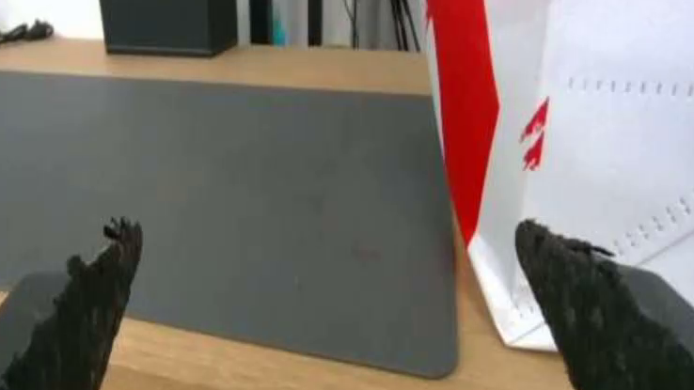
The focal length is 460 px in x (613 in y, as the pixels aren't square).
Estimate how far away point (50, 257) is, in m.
0.310
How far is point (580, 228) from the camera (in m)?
0.214
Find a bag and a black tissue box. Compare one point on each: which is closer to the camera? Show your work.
Bag: pixel (585, 49), depth ≈ 19.2 cm
Black tissue box: pixel (162, 14), depth ≈ 75.2 cm
Comparison: 19.2 < 75.2
Closer: bag
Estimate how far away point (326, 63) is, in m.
0.714
